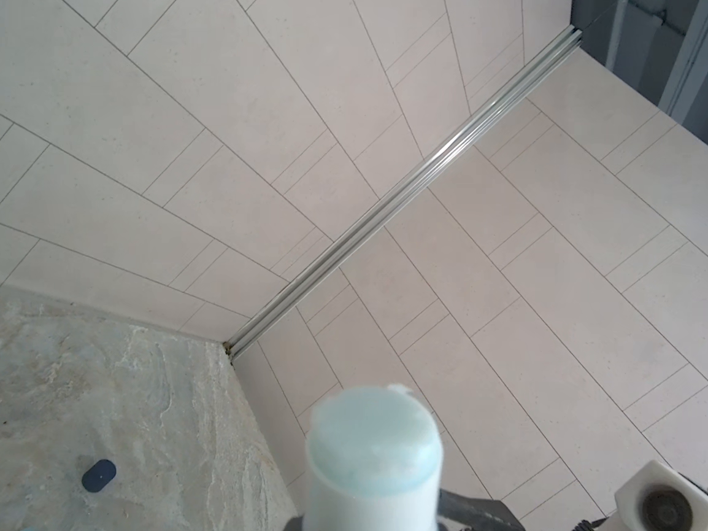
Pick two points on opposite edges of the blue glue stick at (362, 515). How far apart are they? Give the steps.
True span ≈ 2.3 cm
Edges: (304, 513), (436, 518)
Span in pixels = sqrt((436 - 304)^2 + (518 - 513)^2) = 132 px
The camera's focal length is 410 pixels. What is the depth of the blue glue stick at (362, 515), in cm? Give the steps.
Distance from the camera = focal length * true span / span in pixels = 410 * 2.3 / 132 = 7.1 cm
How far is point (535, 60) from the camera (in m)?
0.827
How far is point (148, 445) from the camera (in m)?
0.579
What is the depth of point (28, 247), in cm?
55.5
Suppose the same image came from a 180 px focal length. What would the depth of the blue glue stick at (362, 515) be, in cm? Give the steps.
Distance from the camera = focal length * true span / span in pixels = 180 * 2.3 / 132 = 3.1 cm
